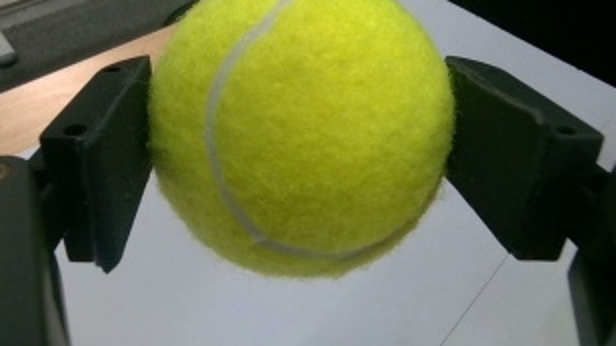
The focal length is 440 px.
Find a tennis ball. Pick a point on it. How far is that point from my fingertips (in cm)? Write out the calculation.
Where the fingertips would meet: at (286, 105), depth ≈ 10.8 cm
Tennis ball: at (301, 99), depth ≈ 8.4 cm
Ahead = object depth − fingertip depth = 8.4 − 10.8 = -2.4 cm
Right of the fingertips ≈ 0.2 cm
Down from the fingertips ≈ 0.0 cm
Distance = √(ahead² + right² + down²) = √((-2.4)² + 0.2² + 0.0²) = 2.4 cm
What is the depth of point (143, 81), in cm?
10.3
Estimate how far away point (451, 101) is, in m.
0.10
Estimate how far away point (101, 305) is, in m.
0.26
